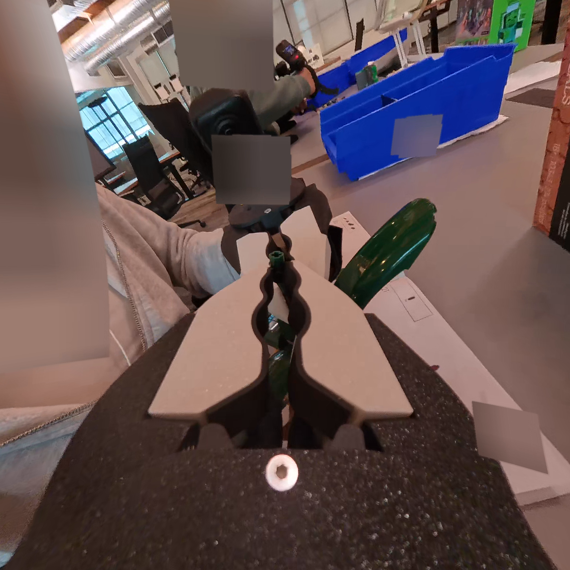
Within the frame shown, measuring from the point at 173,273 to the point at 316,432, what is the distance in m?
0.366

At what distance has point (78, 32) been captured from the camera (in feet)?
13.849

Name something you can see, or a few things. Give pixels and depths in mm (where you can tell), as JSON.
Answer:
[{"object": "white instruction sheet", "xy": [446, 350], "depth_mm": 216}, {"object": "leaf", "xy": [388, 251], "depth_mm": 136}, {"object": "peg", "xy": [277, 257], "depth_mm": 136}, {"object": "blue plastic bin", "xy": [412, 111]}]

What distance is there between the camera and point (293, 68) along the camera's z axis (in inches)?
39.29

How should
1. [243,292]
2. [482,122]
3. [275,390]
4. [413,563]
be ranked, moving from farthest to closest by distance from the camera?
[482,122], [275,390], [243,292], [413,563]

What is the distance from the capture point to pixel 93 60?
187.20 inches

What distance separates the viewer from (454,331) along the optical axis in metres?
0.226

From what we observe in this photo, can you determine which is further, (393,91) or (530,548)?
(393,91)

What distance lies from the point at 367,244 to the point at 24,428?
0.975 ft

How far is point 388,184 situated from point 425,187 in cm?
7.1

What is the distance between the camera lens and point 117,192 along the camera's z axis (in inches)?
136.60

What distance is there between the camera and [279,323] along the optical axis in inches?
7.19

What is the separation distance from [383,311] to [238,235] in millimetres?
163

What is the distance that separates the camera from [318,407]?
0.224 feet

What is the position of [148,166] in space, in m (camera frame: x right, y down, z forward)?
(-1.238, -1.067, 2.427)

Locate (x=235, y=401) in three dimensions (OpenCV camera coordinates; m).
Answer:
(-0.012, 0.029, 0.065)

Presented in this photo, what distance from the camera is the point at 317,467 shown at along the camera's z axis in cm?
4.9

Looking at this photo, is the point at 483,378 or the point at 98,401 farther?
the point at 483,378
